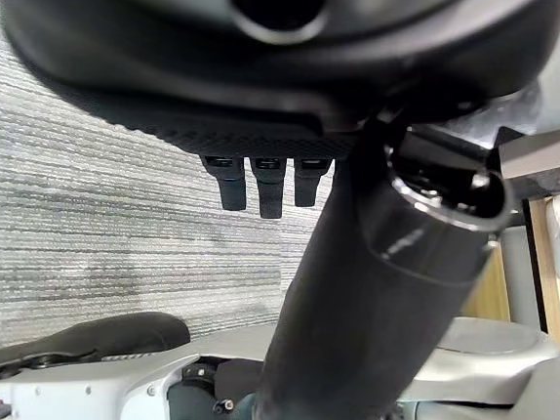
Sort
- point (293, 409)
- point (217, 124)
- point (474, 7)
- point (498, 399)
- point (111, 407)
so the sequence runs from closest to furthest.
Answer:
point (474, 7), point (217, 124), point (293, 409), point (498, 399), point (111, 407)

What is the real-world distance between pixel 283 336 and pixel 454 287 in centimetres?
4.9

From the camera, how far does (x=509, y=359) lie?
0.418ft

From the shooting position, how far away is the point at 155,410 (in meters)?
0.163

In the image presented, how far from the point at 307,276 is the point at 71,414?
0.195m

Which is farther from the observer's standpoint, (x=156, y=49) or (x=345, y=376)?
(x=345, y=376)

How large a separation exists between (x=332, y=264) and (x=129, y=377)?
0.168 meters

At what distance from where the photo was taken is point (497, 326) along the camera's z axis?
0.154 m

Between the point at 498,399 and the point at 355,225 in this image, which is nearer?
the point at 355,225

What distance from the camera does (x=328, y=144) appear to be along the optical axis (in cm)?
7.2

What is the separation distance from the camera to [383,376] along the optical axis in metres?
0.069

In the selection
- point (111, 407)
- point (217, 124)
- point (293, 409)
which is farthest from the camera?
point (111, 407)

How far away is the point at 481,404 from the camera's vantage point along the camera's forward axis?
0.410 ft

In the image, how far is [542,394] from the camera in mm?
107

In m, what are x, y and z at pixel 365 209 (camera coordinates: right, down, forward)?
(0.017, 0.000, 0.059)

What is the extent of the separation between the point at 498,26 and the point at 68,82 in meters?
0.073

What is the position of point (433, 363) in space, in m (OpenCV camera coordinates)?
(0.073, 0.073, 0.135)

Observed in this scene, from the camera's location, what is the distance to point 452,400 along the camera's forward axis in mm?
130

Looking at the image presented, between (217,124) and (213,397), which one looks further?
(213,397)

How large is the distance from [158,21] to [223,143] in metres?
0.030

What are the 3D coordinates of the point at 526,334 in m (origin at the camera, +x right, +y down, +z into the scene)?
(0.128, 0.065, 0.144)

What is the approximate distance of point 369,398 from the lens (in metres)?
0.074

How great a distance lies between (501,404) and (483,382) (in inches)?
0.42
